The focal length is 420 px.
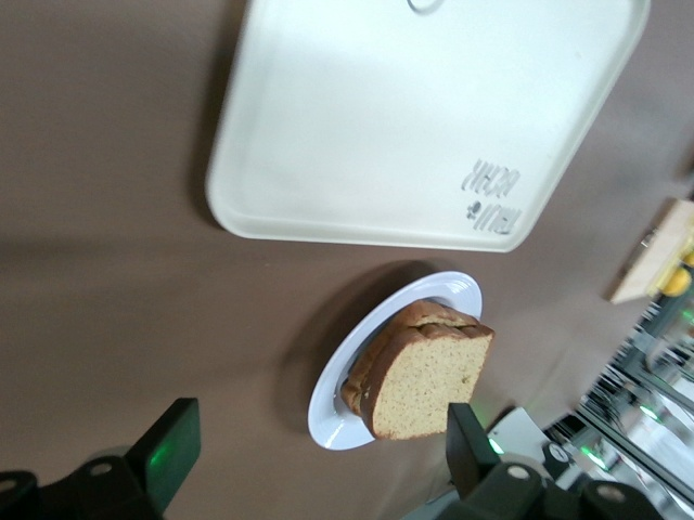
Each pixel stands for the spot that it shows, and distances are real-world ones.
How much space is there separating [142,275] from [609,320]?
1.074 metres

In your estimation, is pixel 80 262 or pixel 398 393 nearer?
pixel 80 262

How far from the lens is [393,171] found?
12.27 inches

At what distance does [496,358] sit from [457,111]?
1.491 ft

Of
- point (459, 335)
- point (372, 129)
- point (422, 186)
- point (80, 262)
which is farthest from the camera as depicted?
point (459, 335)

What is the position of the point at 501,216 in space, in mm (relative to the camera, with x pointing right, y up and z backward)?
(159, 51, -440)

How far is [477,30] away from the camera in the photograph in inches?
11.39

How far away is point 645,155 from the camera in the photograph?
59.7 centimetres

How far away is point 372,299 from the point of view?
15.10 inches

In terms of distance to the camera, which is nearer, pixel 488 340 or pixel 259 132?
pixel 259 132

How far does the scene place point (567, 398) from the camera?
1.183 m

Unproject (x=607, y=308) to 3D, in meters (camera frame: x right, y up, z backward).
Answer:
(0.571, -0.096, -0.925)

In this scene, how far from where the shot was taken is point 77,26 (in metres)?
0.168

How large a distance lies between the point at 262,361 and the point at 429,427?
0.184 metres

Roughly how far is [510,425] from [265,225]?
76.2cm

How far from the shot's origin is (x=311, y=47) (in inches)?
8.93

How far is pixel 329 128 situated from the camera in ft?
0.852

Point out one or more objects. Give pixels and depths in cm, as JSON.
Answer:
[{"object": "plate", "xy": [336, 406], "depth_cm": 40.1}]
